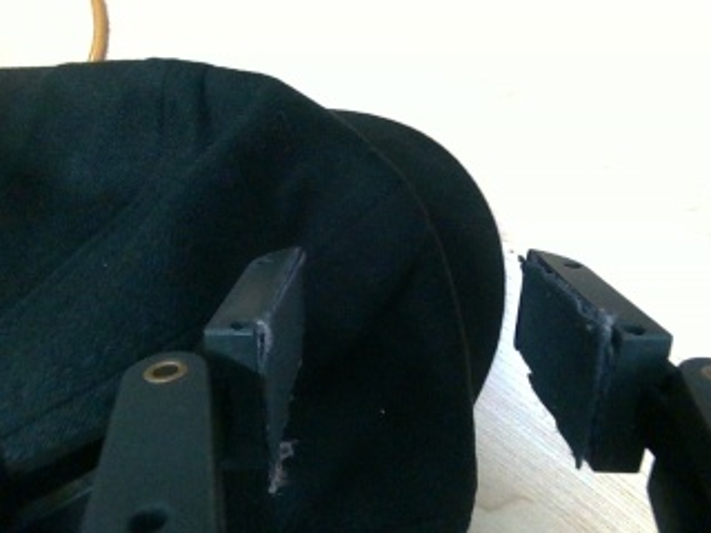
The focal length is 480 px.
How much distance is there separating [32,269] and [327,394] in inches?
3.70

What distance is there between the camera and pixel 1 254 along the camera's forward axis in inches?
5.50

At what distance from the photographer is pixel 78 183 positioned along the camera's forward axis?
149 mm

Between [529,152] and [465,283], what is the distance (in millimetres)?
84

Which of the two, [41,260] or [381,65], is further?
[381,65]

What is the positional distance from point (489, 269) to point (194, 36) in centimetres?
17.9

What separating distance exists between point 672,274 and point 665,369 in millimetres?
185

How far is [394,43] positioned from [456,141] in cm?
6.1

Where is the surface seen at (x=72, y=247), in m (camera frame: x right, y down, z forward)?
(-0.084, -0.006, 0.145)

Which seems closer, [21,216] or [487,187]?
[21,216]

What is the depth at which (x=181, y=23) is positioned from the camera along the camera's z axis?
0.24 metres

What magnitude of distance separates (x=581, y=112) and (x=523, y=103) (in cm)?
3.0

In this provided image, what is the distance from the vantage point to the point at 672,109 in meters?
0.25

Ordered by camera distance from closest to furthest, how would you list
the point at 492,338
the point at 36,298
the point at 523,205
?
the point at 36,298, the point at 492,338, the point at 523,205

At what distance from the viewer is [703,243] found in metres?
0.23

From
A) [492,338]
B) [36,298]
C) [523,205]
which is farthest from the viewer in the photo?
[523,205]

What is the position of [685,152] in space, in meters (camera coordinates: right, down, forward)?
(0.167, -0.058, 0.240)

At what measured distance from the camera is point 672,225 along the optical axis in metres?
0.23

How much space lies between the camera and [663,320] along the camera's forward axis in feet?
0.71

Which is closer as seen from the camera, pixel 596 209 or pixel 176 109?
pixel 176 109

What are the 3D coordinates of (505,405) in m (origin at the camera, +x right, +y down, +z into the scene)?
(0.063, 0.058, 0.201)

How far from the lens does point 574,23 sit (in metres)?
0.26

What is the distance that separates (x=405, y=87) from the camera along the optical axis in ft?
0.78
